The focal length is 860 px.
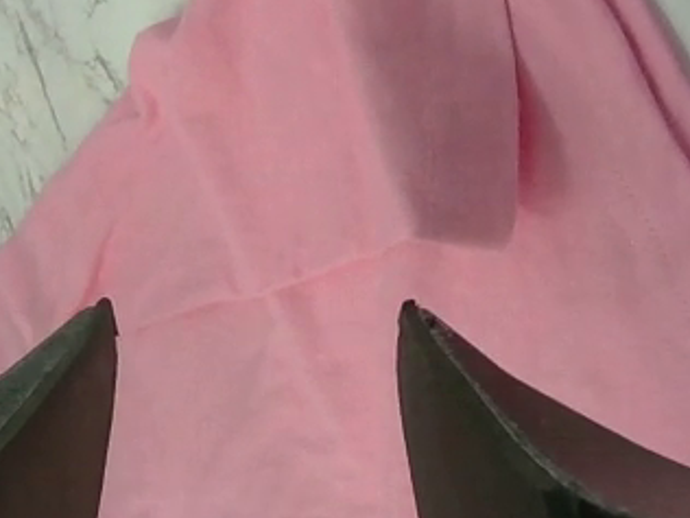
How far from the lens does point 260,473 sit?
0.364 metres

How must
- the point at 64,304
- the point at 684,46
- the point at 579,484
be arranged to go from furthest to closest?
the point at 64,304 > the point at 684,46 > the point at 579,484

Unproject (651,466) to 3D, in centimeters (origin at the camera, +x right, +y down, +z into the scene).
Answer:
(2.9, 2.0, 8.5)

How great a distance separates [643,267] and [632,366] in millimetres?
26

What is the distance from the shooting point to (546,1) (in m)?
0.205

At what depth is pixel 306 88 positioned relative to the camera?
0.922 ft

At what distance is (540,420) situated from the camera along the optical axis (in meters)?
0.097

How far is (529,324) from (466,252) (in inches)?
1.05

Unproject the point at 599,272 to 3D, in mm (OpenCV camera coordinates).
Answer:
(61, 3, 214)

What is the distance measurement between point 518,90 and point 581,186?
0.095 feet

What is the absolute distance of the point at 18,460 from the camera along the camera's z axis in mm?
87

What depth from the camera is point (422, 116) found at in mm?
214

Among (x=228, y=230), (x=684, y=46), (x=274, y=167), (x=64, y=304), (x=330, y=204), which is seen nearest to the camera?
(x=684, y=46)

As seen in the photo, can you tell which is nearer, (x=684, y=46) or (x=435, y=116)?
(x=684, y=46)

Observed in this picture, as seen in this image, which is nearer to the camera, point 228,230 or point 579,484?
point 579,484

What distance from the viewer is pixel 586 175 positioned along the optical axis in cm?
20.9

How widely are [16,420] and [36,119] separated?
1.400 feet

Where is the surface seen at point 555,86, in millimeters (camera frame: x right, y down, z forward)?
(51, -42, 209)

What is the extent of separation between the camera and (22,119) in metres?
0.496

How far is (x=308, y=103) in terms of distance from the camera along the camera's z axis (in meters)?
0.282

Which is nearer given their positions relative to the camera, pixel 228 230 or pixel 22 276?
pixel 228 230

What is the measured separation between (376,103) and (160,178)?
0.562 ft

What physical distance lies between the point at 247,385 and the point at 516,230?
0.537ft
